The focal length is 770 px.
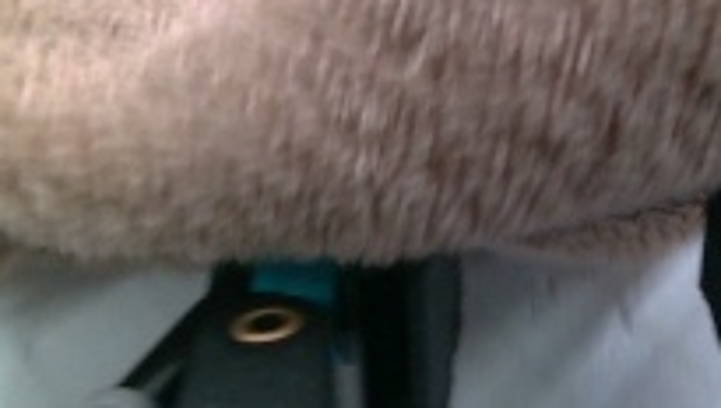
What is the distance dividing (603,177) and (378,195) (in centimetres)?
2.0

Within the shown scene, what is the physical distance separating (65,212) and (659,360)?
9.6 cm

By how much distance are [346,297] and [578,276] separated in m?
0.054

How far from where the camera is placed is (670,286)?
12.0 cm

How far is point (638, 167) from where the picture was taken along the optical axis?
0.066 metres

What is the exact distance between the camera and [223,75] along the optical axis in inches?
2.69

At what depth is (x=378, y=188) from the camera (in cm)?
6.8

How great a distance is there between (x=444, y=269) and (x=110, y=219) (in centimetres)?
3.4

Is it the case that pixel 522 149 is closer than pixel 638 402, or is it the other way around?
pixel 522 149

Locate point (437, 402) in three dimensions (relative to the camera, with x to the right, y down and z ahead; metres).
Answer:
(0.009, 0.022, 0.085)

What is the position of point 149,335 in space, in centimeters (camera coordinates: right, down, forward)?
(-2.7, 1.7, 10.8)

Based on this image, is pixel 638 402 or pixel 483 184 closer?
pixel 483 184

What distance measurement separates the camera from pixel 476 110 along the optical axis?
64 millimetres

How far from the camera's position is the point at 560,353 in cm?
12.7

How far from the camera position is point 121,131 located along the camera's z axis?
2.81 inches

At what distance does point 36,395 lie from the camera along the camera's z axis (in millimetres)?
116

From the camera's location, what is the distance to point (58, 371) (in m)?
0.114

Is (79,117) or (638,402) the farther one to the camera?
(638,402)

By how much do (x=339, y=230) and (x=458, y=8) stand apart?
0.075ft

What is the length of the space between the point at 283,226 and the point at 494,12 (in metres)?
0.027

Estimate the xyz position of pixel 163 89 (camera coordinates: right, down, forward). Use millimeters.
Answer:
(-17, -10, 71)
